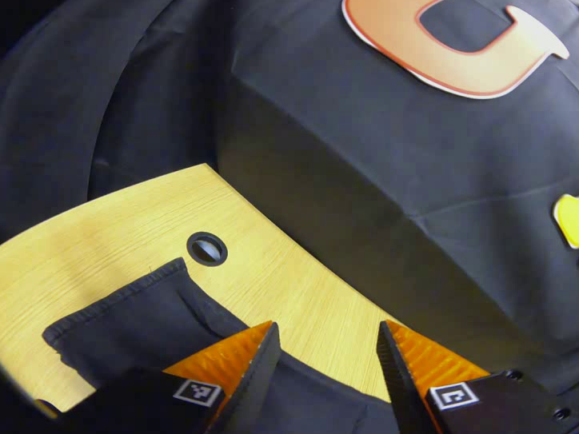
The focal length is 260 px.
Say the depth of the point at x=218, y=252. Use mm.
329 millimetres
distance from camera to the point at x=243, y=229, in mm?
392 millimetres
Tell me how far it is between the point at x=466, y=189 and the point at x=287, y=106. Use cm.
25.4 centimetres
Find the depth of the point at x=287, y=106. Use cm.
29.7 centimetres
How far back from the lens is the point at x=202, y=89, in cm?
33.9 centimetres
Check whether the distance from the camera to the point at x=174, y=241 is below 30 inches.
yes
